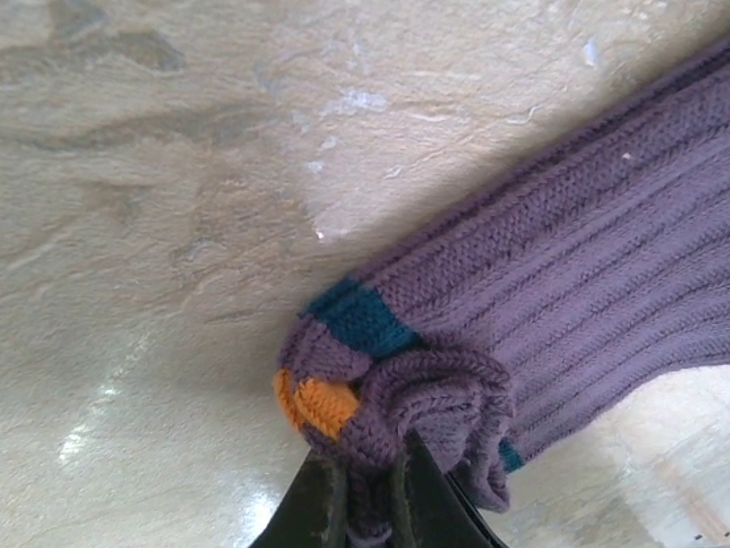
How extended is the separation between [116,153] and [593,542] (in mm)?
302

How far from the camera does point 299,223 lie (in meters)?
0.077

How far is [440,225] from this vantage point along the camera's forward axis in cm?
8.4

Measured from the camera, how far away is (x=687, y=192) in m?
0.096

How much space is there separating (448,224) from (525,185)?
0.014 m

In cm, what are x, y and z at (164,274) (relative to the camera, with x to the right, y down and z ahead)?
(-2.9, 0.0, 7.4)

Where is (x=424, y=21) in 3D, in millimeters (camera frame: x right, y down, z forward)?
(8, -32, 64)

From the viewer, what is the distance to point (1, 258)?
2.50 inches

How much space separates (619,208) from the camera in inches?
3.55

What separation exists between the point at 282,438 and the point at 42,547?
0.053 m

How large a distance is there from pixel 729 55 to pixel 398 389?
77 millimetres

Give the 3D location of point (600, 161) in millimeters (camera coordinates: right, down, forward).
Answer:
(38, -18, 83)

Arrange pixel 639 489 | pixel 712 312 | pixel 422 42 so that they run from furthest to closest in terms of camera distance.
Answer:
pixel 639 489
pixel 712 312
pixel 422 42

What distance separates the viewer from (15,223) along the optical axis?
61 mm

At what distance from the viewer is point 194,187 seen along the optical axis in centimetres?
6.7

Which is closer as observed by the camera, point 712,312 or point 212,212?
point 212,212

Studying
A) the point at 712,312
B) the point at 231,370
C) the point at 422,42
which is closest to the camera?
the point at 422,42

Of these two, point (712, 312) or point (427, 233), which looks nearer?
point (427, 233)

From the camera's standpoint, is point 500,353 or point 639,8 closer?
point 639,8

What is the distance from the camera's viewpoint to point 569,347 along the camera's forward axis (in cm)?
11.4

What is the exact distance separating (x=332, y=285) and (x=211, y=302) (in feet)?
0.065

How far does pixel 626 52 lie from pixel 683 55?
13 millimetres

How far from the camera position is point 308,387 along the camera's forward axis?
0.080 meters
